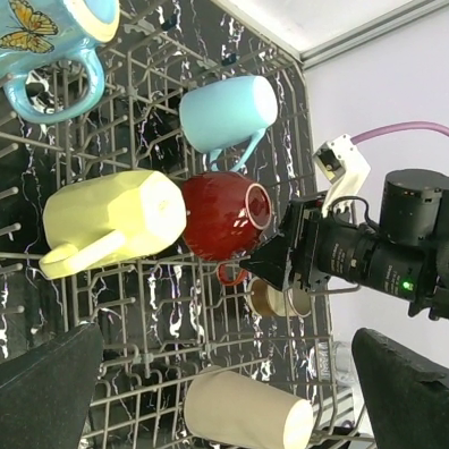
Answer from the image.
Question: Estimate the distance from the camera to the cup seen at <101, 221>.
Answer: I'd estimate 36.6 centimetres.

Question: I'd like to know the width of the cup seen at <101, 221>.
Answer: 7.3 centimetres

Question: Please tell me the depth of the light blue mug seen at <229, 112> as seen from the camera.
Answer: Maybe 53.2 centimetres.

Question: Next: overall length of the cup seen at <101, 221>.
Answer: Around 12.6 centimetres long.

